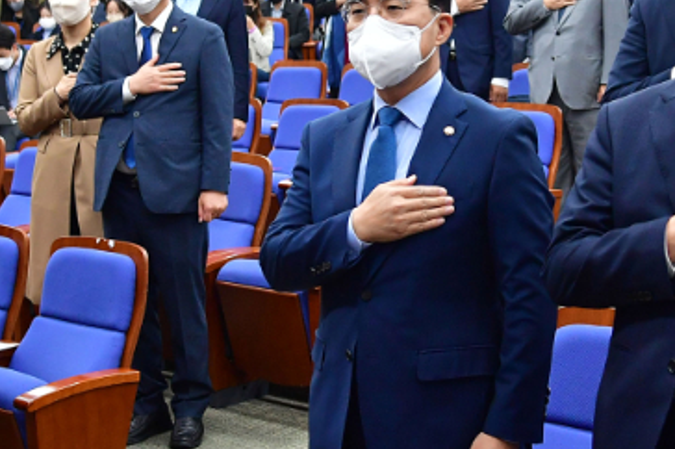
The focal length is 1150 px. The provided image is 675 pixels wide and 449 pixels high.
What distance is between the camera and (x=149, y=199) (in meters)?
3.29

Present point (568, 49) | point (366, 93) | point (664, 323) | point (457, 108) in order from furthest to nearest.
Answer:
point (366, 93), point (568, 49), point (457, 108), point (664, 323)

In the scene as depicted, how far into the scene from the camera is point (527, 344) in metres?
1.64

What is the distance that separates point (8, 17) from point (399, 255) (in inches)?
391

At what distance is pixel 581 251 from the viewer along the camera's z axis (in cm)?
151

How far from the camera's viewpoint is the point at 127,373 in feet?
9.57

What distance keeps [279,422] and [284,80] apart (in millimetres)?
3195

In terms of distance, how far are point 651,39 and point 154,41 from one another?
4.62 feet

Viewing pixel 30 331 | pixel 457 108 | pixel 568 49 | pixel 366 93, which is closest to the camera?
pixel 457 108

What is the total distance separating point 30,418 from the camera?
2687mm

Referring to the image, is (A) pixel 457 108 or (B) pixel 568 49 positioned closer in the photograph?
(A) pixel 457 108

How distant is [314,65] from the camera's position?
254 inches

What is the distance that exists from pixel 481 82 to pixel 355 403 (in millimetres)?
3427

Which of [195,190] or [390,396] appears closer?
[390,396]

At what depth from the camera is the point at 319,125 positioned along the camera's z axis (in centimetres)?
187

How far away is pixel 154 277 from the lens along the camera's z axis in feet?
11.4

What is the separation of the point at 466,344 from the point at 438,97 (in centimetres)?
37

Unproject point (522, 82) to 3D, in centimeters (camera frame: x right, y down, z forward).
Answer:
(96, -74, 618)

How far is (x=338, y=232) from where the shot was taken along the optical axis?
167cm

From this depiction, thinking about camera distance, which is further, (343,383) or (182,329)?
(182,329)

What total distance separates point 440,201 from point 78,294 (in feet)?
5.79

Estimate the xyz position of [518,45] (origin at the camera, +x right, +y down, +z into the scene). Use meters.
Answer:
(0.89, -0.89, 5.88)

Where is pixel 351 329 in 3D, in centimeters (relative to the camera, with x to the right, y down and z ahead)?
(2, 15, 171)
